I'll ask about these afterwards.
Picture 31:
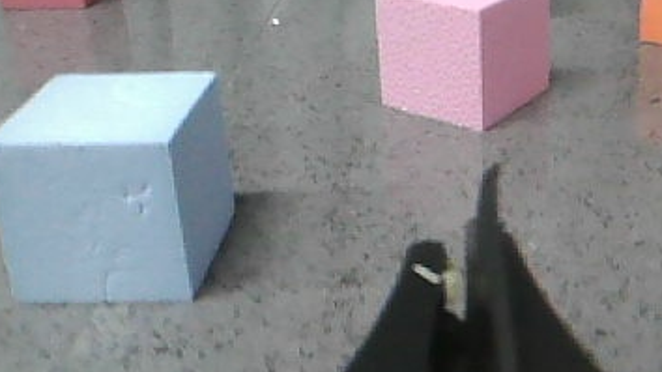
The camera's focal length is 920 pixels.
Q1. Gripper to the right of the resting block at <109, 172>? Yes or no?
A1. yes

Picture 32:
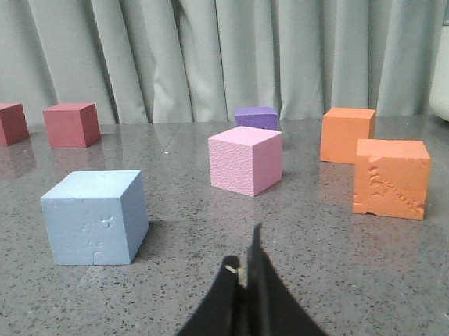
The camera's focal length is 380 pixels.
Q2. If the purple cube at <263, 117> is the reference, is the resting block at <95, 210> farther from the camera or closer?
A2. closer

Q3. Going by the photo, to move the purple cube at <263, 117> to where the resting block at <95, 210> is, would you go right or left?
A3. left

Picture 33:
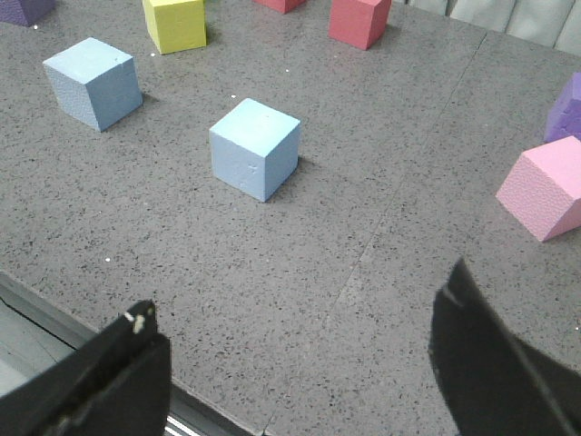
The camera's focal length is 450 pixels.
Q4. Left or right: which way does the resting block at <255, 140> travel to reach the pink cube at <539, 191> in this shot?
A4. right

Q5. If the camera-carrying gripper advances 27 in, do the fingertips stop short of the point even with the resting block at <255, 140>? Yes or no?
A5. no

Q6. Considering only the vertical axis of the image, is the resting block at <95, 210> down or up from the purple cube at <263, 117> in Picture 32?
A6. down

